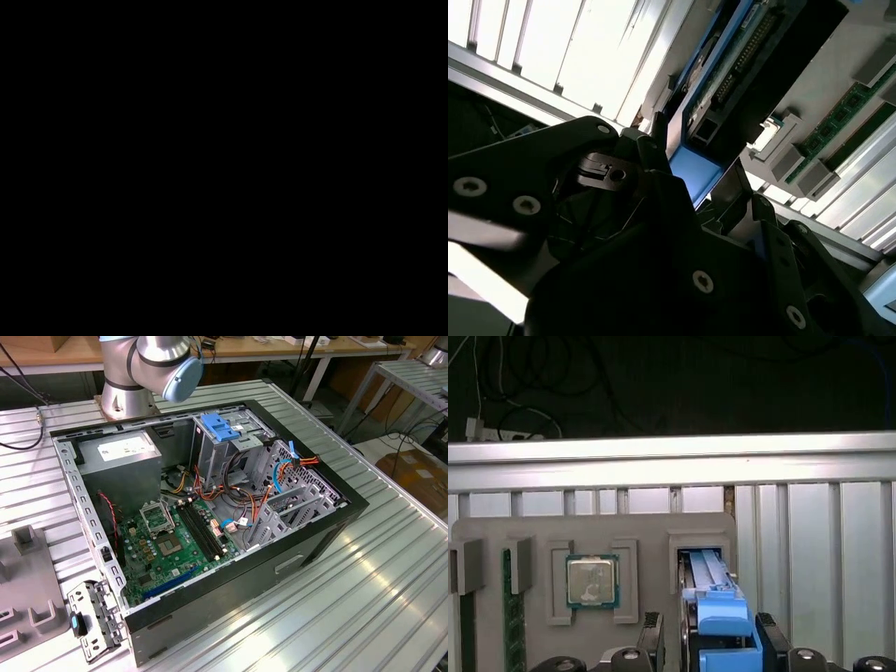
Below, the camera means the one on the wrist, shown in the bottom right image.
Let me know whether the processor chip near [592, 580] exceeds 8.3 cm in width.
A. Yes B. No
B. No
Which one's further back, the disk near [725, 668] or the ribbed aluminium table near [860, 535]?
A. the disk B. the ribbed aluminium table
B. the ribbed aluminium table
